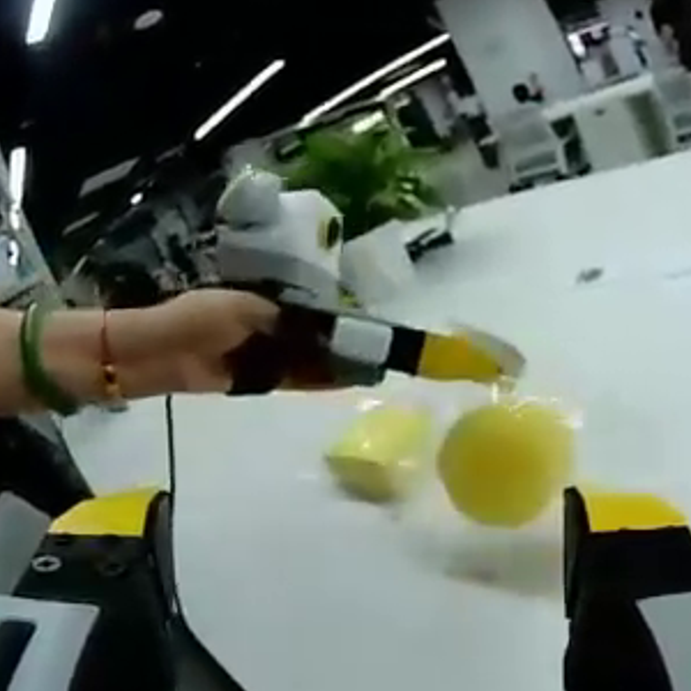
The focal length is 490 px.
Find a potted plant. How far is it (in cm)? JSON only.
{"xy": [369, 173], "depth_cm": 87.6}
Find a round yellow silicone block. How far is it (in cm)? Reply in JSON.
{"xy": [507, 452], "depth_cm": 25.7}
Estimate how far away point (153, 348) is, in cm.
26.5
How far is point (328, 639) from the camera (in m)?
0.26
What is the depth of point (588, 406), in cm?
37.5
